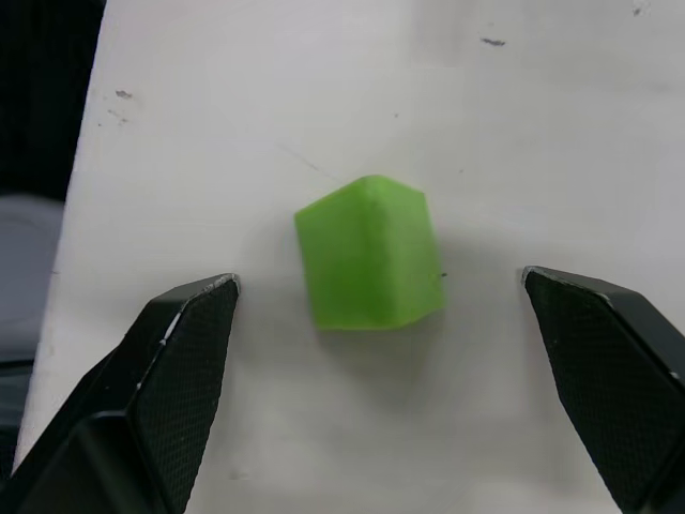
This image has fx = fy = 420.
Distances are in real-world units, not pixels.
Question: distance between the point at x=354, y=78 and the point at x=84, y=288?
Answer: approximately 8.5 cm

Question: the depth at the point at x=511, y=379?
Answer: approximately 9.9 cm

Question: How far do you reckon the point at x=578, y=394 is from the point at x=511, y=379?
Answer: approximately 2.0 cm

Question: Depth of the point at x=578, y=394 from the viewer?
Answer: approximately 8.0 cm

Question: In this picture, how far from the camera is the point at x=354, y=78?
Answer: approximately 10.8 cm

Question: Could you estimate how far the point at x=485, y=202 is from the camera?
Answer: approximately 10.4 cm

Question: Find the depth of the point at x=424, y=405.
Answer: approximately 10.0 cm

